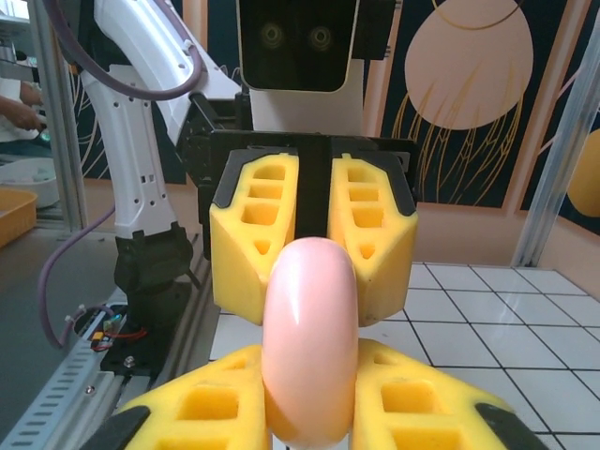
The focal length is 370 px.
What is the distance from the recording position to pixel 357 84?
0.528 feet

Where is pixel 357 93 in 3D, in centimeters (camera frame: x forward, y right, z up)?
(16.3, 2.6, 6.0)

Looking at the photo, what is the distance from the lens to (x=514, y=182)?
0.815 metres

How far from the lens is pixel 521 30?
0.697m

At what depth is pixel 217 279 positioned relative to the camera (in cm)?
11.4

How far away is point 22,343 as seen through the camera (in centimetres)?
46.9

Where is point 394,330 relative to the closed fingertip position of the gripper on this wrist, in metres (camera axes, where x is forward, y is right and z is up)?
(0.470, 0.142, -0.120)

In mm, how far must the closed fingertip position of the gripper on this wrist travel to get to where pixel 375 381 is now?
26

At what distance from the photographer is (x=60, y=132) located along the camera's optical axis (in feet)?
2.242

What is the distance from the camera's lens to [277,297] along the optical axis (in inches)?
3.09

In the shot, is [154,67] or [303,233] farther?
[154,67]

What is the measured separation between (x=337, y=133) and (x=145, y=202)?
327 mm

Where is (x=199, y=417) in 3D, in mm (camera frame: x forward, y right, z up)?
(69, -19, -35)

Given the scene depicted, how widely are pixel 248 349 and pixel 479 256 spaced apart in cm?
90.5

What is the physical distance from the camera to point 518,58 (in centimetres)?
71.5

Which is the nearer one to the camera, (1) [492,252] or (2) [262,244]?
(2) [262,244]

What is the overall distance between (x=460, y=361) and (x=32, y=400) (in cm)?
52.5

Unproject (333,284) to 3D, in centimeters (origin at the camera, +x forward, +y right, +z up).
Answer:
(7.8, 0.7, -1.2)

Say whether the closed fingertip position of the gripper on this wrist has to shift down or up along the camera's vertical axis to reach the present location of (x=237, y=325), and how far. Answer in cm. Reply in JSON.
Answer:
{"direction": "down", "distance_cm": 10.8}

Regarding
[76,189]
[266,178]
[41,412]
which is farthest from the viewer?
[76,189]

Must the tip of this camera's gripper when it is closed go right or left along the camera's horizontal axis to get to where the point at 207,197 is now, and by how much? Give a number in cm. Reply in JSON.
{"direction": "left", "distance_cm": 4.4}

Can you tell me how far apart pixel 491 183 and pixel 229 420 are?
88.0 cm

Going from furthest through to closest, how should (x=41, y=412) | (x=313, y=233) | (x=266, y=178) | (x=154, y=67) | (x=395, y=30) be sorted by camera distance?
(x=395, y=30) > (x=41, y=412) > (x=154, y=67) > (x=313, y=233) > (x=266, y=178)

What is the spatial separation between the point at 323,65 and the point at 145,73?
0.892ft

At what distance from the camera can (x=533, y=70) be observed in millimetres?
726

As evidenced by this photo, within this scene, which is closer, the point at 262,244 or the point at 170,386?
the point at 170,386

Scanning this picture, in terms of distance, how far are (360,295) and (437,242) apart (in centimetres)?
81.9
